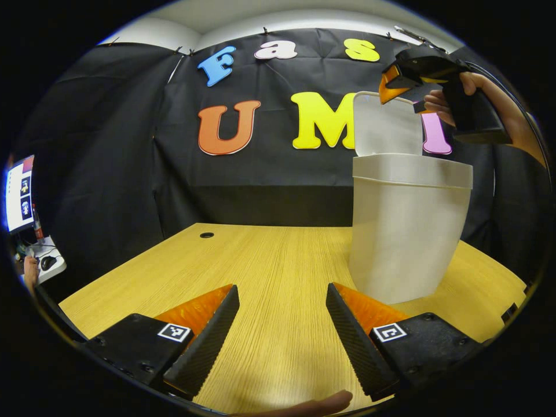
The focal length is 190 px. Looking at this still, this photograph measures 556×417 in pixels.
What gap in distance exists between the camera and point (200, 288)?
1.007 ft

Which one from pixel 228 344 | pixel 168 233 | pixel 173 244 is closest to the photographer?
pixel 228 344

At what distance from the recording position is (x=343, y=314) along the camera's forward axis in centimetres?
9.3

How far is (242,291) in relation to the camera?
308 mm

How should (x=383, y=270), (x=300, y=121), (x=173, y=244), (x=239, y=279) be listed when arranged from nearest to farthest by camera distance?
(x=383, y=270)
(x=239, y=279)
(x=173, y=244)
(x=300, y=121)

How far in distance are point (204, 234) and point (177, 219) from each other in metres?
0.281

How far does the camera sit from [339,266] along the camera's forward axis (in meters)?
0.390

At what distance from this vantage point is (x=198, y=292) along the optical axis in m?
0.293

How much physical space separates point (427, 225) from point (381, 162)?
0.388 ft

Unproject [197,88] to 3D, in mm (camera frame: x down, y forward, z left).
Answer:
(-685, 679, 414)

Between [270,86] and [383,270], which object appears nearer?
[383,270]

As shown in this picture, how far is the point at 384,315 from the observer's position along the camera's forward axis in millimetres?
79

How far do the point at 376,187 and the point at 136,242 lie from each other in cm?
91.5

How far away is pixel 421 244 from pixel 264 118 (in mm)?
727

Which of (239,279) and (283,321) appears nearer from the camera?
(283,321)

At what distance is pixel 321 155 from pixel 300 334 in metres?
0.643

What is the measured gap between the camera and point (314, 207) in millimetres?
673

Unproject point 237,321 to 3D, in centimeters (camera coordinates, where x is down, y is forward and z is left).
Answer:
(19.4, 22.8, 6.4)

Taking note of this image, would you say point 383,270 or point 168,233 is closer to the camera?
point 383,270

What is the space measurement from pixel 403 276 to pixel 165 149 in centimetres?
97.4

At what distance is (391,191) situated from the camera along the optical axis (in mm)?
203

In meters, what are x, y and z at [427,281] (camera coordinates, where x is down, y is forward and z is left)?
(0.139, 0.214, -0.252)

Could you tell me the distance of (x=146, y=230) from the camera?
2.330 feet
